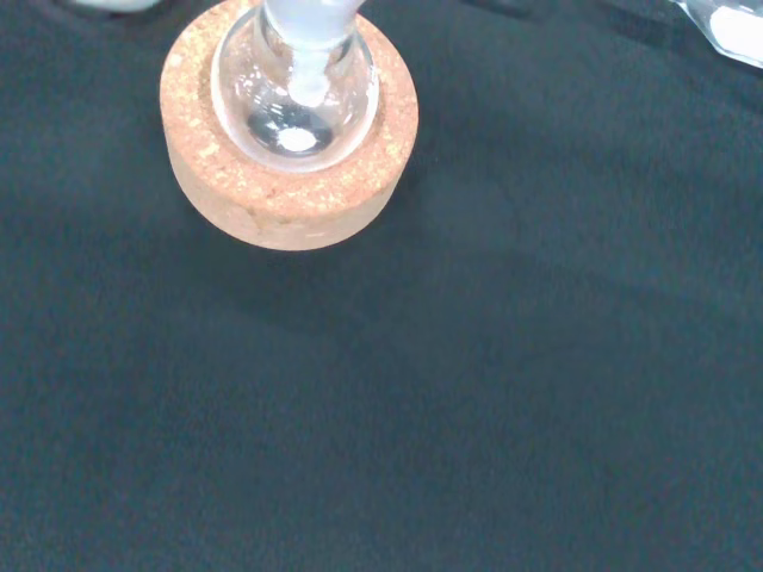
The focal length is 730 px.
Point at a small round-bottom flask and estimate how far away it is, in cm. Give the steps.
Position in the image: (295, 84)
Edge pixels: (211, 86), (378, 86)
Apparent size = 378 − 211 = 167 px
Real size ≈ 4.9 cm
Depth = focal length × real size / apparent size = 730 × 4.9 / 167 = 21.4 cm
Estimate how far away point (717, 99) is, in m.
0.295
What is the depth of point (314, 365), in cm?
22.7
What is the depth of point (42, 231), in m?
0.223
